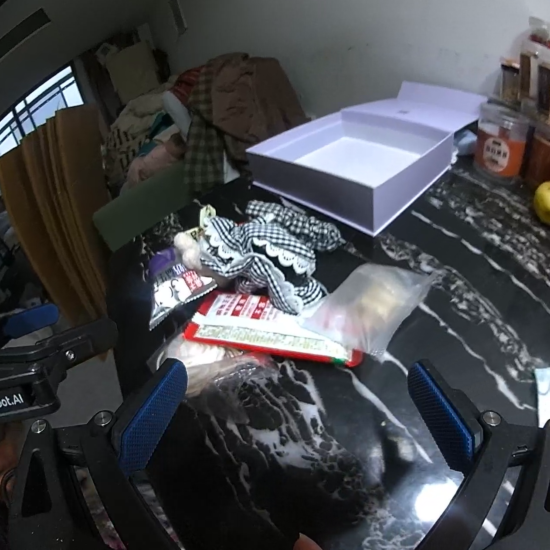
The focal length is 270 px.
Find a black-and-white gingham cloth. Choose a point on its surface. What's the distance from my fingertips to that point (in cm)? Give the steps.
Where the fingertips would meet: at (300, 355), depth ≈ 12.9 cm
Black-and-white gingham cloth: at (323, 236), depth ≈ 24.7 cm
Forward = object depth − fingertip depth = 24.7 − 12.9 = 11.8 cm
Right of the fingertips ≈ 2.2 cm
Down from the fingertips ≈ -7.8 cm
Distance = √(forward² + right² + down²) = √(11.8² + 2.2² + (-7.8)²) = 14.3 cm
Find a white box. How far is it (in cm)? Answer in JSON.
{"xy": [359, 163], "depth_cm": 37.8}
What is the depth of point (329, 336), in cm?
18.5
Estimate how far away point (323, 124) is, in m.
0.418
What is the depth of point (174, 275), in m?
0.212
